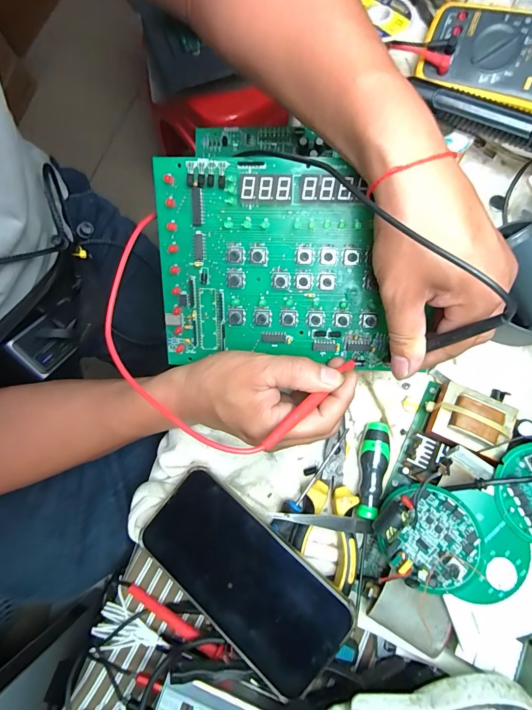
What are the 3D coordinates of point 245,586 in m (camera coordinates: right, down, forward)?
(-0.015, 0.173, 0.268)

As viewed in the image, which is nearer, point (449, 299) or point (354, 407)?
point (449, 299)

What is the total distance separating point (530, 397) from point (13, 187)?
17.57 inches

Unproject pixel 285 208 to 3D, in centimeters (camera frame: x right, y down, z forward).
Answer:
(1.5, -11.0, 27.0)

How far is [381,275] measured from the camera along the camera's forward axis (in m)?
0.222

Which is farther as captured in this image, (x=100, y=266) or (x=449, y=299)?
(x=100, y=266)

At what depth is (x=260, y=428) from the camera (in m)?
0.249

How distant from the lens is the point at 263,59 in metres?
0.230

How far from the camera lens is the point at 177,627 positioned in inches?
11.45

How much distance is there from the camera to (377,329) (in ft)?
0.948

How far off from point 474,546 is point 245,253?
0.269 m

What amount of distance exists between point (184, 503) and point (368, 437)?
161 millimetres

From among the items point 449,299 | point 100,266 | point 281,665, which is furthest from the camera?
point 100,266

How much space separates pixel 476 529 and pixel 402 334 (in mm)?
149

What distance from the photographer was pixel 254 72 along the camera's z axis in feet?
0.795

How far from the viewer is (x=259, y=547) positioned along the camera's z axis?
0.892ft

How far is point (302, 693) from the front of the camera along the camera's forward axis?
0.244m

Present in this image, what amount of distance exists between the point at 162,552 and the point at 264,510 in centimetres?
8.6

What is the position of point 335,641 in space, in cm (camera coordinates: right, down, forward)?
(4.9, 20.1, 25.0)

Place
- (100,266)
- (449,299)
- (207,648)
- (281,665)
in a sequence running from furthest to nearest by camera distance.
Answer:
(100,266)
(207,648)
(281,665)
(449,299)

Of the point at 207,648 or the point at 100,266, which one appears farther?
the point at 100,266

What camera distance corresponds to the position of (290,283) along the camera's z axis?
28.5cm

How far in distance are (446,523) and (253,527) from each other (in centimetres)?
14.2
